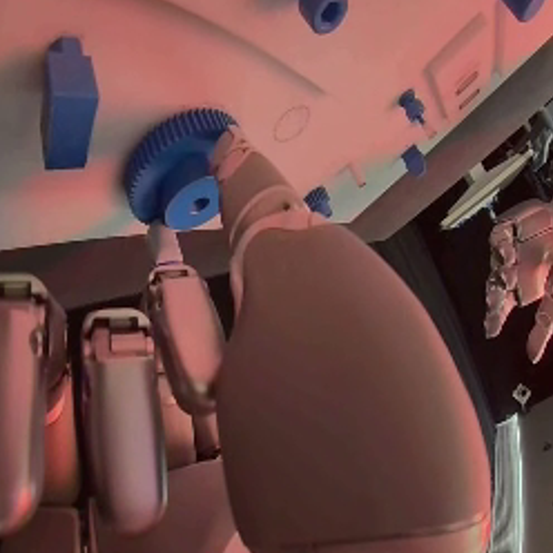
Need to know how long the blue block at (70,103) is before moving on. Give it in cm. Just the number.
3.1
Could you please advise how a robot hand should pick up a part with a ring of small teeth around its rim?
Grip it gently but firmly by its hub or opposite sides, taking care not to damage the teeth.
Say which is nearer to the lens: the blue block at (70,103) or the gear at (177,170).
blue block
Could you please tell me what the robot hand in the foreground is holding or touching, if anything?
It is grasping a large blue gear between its thumb and a finger.
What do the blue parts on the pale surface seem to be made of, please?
Plastic, by the look of it
